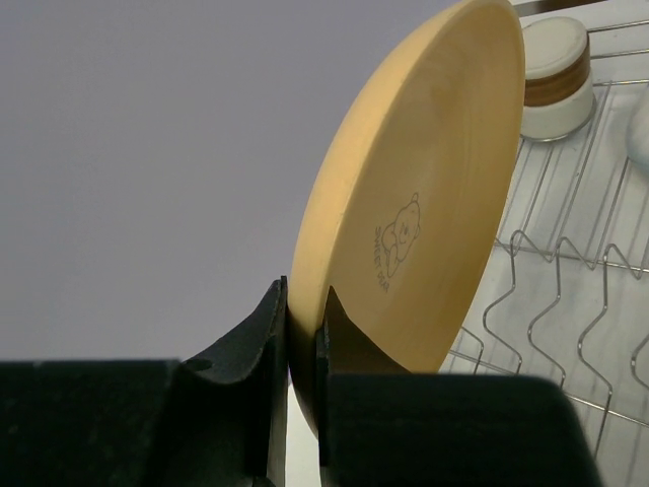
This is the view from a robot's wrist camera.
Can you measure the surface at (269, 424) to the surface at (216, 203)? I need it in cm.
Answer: I'd say 26.6 centimetres.
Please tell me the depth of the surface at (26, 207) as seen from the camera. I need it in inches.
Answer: The surface at (26, 207) sits about 9.3 inches away.
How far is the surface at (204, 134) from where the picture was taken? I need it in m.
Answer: 0.307 metres or so.
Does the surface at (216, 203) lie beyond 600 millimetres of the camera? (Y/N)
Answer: N
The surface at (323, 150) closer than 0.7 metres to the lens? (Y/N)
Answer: Y
